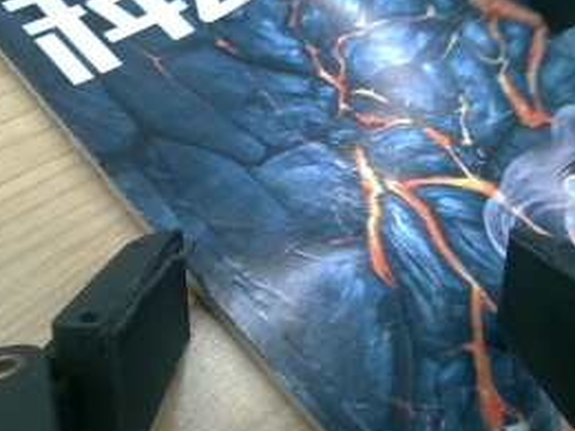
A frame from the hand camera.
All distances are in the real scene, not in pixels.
Operator: Measure the straight-line distance from point 560,374 to point 98,149.
Robot: 116 mm
Operator: So how far is point 348,62 from point 465,361?
Robot: 93 mm
Operator: Measure how far point 401,295 and point 89,133 are from each other.
Robot: 91 mm
Operator: Is it more than 200 mm from the camera to point 401,295?
Robot: Nope
